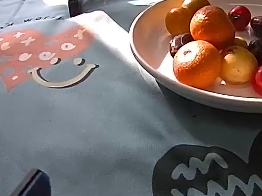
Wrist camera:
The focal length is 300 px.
Prompt: In this image, is the fruit near column 244, row 50 narrower than 5cm?
Response: Yes

Prompt: At what distance from the camera does the table near column 91, row 146 appear? [centimeters] Just the number.
Response: 23.4

Prompt: Determine the distance from the white plate near column 154, row 21 to the fruit near column 244, row 50. [centimeters] Just the number.
Response: 13.8

Prompt: Find the distance between the fruit near column 244, row 50 and the camera. [centimeters] Just the number.
Response: 26.1

